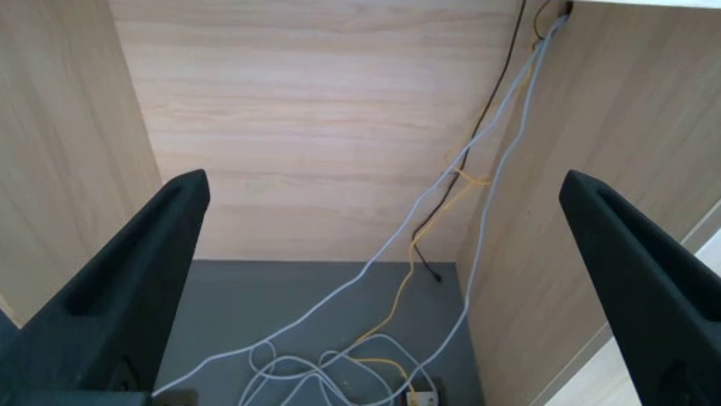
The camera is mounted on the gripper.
Query: Find the real distance, not the image one, between the spot at (216, 107) and the spot at (295, 227).
Result: About 375 millimeters
Query: Find the real distance, not the image one, between the spot at (220, 340) and the spot at (186, 45).
Result: About 657 millimeters
Query: Find the real distance, not the image one, between the spot at (372, 253) and the spot at (385, 31).
Result: About 614 millimeters
